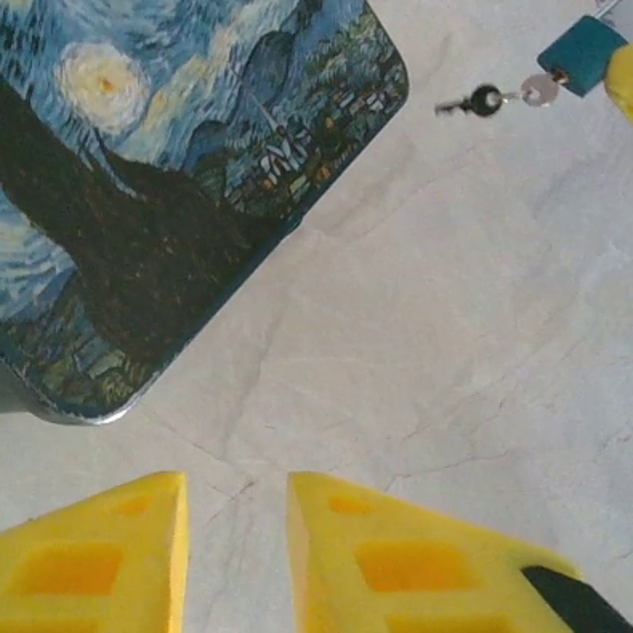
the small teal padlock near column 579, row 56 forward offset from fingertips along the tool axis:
18.9 cm
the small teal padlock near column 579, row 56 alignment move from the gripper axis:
Right: 13.7 cm, up: 3.9 cm
